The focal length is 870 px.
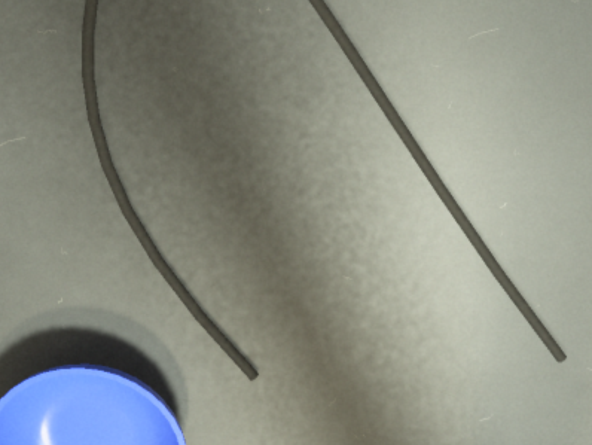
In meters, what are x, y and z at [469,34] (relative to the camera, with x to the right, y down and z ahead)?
(0.076, -0.082, 0.387)

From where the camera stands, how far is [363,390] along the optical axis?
17.25 inches

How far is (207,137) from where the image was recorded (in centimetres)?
39.9

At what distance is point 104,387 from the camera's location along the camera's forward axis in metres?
0.431

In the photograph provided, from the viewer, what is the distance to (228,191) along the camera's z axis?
1.334 feet

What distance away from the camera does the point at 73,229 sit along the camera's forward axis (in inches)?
16.19

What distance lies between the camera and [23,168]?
40.2 centimetres

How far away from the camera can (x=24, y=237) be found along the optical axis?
412 mm

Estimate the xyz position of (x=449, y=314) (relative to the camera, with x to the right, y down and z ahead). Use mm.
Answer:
(76, 45, 427)

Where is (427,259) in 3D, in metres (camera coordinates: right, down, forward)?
(0.063, 0.018, 0.418)

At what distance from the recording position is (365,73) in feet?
1.268

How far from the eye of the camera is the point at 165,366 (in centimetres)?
43.3
